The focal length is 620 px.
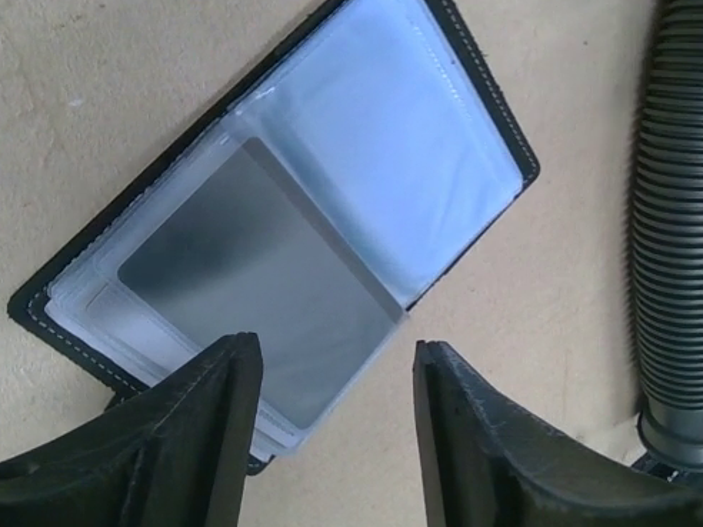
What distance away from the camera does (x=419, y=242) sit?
0.708ft

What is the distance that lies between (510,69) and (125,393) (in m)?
0.17

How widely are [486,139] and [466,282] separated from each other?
0.06 metres

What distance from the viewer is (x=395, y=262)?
21.3cm

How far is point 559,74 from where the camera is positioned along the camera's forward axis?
0.774 feet

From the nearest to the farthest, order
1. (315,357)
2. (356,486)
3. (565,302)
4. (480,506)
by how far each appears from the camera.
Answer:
(480,506)
(315,357)
(356,486)
(565,302)

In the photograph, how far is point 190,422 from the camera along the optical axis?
0.10 meters

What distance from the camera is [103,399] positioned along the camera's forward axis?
0.616ft

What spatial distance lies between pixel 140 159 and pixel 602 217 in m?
0.20

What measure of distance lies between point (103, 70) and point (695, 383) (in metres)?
0.28

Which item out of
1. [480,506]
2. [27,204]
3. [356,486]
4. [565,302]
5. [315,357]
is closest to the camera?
[480,506]

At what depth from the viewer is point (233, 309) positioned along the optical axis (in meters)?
0.18

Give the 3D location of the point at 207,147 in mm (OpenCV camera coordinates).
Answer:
(-40, -32, 172)

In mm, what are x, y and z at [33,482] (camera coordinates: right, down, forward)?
(-33, 23, 65)

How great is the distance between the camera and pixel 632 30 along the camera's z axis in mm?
248

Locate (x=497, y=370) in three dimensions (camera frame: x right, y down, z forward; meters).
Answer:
(0.065, 0.048, 0.274)

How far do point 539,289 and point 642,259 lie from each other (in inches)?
2.00

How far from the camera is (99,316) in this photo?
0.17m

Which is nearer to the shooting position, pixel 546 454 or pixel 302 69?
pixel 546 454

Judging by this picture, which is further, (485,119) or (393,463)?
(393,463)

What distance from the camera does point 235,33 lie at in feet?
0.56

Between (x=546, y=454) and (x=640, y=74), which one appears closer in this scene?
(x=546, y=454)

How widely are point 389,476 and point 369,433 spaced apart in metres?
0.03
